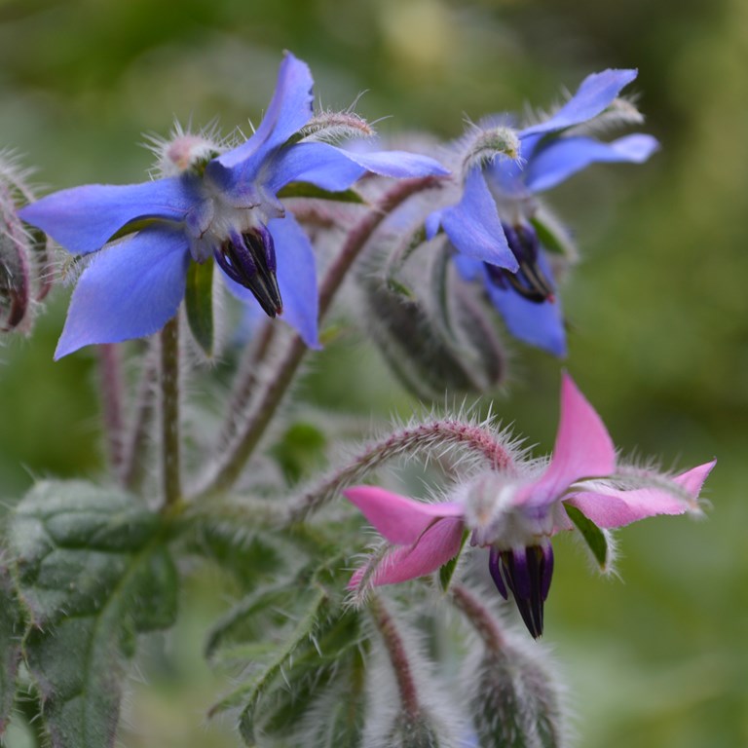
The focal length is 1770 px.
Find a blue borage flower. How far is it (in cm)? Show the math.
Location: (207, 223)
Endpoints: (73, 293), (430, 159)
Size in pixels = sqrt((430 - 73)^2 + (293 - 159)^2) = 381 px
Real size ≈ 2.5 cm
Distance = focal length * real size / size in pixels = 1770 * 2.5 / 381 = 11.6 cm
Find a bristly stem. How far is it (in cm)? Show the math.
Location: (297, 346)
Endpoints: (198, 498), (405, 179)
Size in pixels = sqrt((405 - 198)^2 + (498 - 179)^2) = 380 px
Real size ≈ 3.0 cm
Distance = focal length * real size / size in pixels = 1770 * 3.0 / 380 = 14.0 cm
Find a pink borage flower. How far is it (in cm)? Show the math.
Location: (525, 512)
Endpoints: (353, 577), (712, 463)
Size in pixels = sqrt((712 - 353)^2 + (577 - 463)^2) = 377 px
Real size ≈ 2.3 cm
Distance = focal length * real size / size in pixels = 1770 * 2.3 / 377 = 10.8 cm
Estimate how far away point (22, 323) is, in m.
0.12
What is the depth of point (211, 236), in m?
0.12
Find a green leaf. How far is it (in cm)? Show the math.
Location: (88, 601)
Endpoints: (82, 747), (92, 486)
Size in pixels = sqrt((92 - 82)^2 + (747 - 486)^2) = 261 px
Real size ≈ 1.8 cm
Distance = focal length * real size / size in pixels = 1770 * 1.8 / 261 = 12.2 cm
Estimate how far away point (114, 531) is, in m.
0.13
